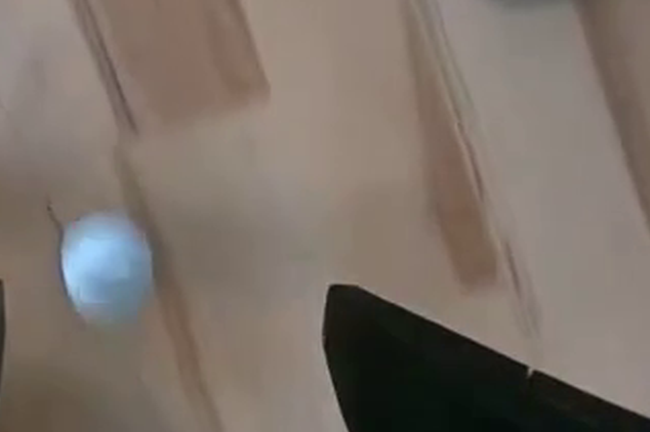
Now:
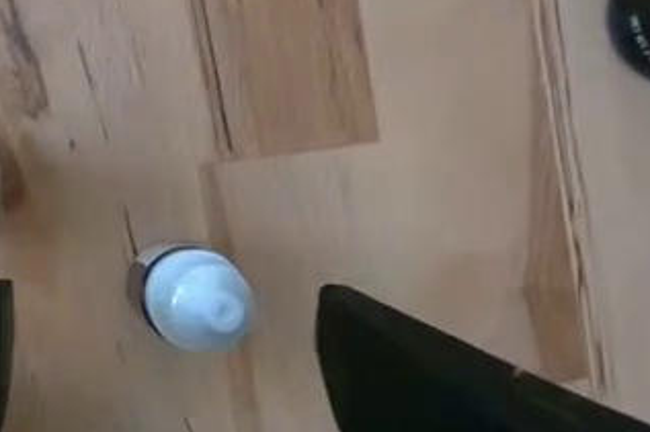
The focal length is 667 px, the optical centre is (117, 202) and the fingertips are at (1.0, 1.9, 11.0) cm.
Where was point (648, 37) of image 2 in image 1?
out of view
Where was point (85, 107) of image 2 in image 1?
out of view
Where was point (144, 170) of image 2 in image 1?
[58, 161]
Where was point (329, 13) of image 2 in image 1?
out of view
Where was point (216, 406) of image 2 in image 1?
[162, 364]
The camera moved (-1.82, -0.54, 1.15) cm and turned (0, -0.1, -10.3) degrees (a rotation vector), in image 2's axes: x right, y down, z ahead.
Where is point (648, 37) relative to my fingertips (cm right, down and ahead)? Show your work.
In image 1: out of view, so can't triangulate
Estimated depth ≈ 15.2 cm
Right of the camera ≈ 12.3 cm
Down from the camera ≈ -3.8 cm
Offset = (right, down, depth) − fingertips = (12.3, -3.8, 15.2) − (1.0, 1.9, 11.0) = (11.3, -5.7, 4.2) cm
Would closing now pinch that exact spot? no
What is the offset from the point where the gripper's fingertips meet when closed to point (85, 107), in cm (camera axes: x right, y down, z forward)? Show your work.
In image 1: out of view, so can't triangulate
Estimated depth ≈ 14.8 cm
Right of the camera = (x − centre x) × depth / focal length = (85 − 117) × 14.8 / 667 = -0.7 cm
Down from the camera = (y − centre y) × depth / focal length = (107 − 202) × 14.8 / 667 = -2.1 cm
Offset = (right, down, depth) − fingertips = (-0.7, -2.1, 14.8) − (1.0, 1.9, 11.0) = (-1.7, -4.0, 3.8) cm
Would closing now pinch that exact spot? no
